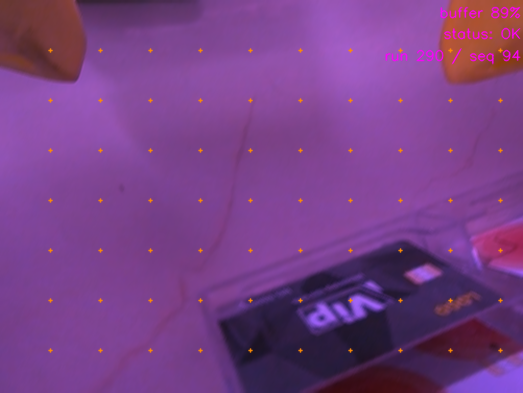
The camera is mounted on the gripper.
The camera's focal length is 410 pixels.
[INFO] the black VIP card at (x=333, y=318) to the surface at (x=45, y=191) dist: 114 millimetres
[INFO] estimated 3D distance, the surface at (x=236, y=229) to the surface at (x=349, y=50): 93 millimetres
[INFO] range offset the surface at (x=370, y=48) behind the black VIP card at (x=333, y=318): 48 millimetres
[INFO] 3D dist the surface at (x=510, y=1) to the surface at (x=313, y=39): 116 millimetres
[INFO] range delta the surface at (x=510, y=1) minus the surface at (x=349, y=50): -112 millimetres
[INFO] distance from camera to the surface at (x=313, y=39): 180 millimetres
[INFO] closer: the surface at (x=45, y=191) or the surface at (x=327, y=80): the surface at (x=45, y=191)
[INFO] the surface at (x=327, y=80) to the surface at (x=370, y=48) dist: 27 millimetres
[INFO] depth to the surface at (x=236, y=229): 164 millimetres
